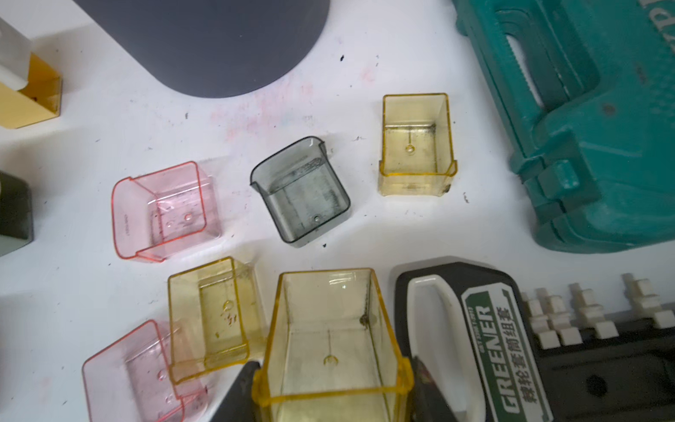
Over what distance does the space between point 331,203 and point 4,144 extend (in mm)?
319

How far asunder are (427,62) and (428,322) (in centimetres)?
19.3

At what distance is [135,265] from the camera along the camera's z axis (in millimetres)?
220

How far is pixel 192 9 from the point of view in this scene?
17.7 centimetres

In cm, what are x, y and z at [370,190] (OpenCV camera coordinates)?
(2.5, -1.4, 21.7)

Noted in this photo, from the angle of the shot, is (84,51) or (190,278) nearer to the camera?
(190,278)

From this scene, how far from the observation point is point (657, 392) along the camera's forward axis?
15.8cm

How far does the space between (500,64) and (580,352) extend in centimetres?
16.9

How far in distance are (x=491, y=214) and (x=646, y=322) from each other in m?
0.10

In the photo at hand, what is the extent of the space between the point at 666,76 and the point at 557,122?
64mm

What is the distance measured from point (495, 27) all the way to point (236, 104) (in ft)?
0.67

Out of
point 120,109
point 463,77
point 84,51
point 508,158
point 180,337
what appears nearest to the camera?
point 180,337

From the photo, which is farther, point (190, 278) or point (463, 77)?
point (463, 77)

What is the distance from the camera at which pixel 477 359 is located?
0.17 meters

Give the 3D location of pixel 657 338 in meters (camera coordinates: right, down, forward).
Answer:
(0.177, 0.067, 0.160)

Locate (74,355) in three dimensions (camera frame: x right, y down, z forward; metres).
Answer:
(-0.191, 0.098, 0.205)

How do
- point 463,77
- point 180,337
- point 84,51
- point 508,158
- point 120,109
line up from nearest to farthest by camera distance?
point 180,337
point 508,158
point 463,77
point 120,109
point 84,51

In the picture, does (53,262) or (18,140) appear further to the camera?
(18,140)

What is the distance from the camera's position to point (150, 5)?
172 mm

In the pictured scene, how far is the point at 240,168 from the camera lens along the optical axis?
0.771 ft

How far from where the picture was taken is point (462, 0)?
21.9 cm

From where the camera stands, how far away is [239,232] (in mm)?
219

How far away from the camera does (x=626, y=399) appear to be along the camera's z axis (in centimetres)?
15.8
